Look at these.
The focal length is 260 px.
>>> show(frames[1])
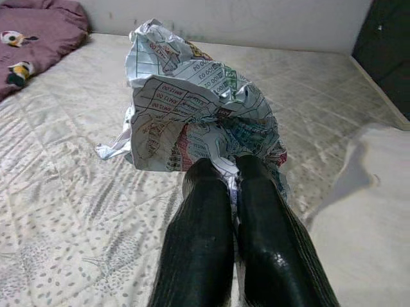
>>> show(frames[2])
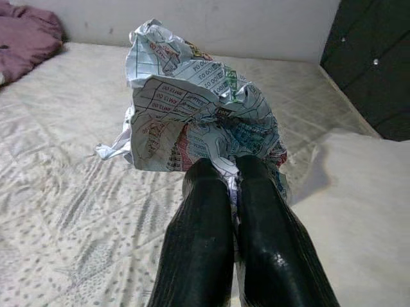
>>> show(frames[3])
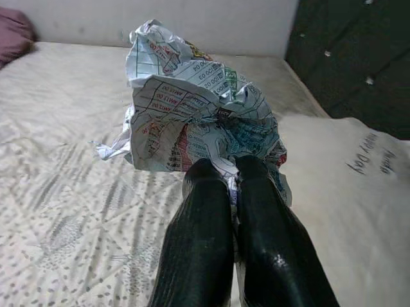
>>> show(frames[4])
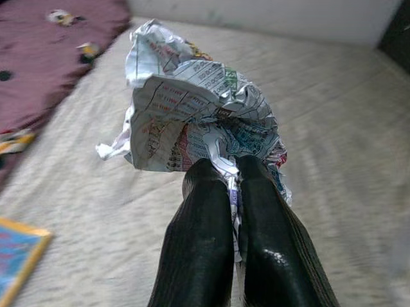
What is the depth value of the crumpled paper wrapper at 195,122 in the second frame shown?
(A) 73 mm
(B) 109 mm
(B)

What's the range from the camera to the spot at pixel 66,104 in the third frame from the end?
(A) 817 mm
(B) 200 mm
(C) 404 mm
(A)

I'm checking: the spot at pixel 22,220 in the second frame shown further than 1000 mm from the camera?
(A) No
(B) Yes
(A)

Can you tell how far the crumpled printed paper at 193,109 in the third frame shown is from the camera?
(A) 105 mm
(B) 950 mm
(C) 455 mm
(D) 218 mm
(A)

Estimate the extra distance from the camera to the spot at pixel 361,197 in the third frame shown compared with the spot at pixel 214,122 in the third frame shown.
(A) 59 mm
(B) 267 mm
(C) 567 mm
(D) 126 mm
(B)

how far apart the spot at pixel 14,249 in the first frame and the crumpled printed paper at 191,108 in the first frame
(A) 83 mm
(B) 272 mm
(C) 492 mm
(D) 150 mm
(C)

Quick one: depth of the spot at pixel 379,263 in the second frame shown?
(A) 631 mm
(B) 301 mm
(B)

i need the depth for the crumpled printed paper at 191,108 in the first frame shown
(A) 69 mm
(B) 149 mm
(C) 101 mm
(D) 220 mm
(C)

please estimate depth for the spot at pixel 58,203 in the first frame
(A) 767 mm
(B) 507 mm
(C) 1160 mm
(B)

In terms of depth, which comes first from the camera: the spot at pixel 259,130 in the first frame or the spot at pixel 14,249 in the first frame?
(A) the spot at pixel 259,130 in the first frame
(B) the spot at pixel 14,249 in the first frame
(A)

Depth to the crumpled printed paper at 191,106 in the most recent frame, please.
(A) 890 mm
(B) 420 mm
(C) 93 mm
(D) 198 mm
(C)

